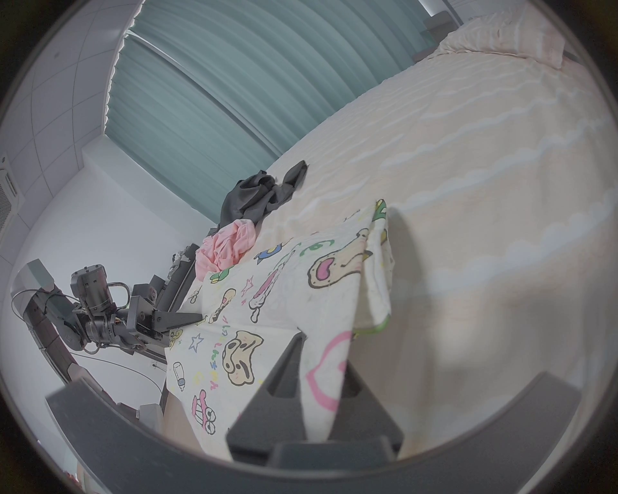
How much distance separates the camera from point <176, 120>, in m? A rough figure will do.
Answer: 1.17
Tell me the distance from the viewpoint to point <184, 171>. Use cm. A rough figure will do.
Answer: 165
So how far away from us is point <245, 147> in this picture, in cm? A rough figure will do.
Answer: 141
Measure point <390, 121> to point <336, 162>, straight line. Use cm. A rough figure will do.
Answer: 14
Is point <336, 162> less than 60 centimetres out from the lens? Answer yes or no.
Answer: yes
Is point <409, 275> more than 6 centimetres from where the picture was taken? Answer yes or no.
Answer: yes
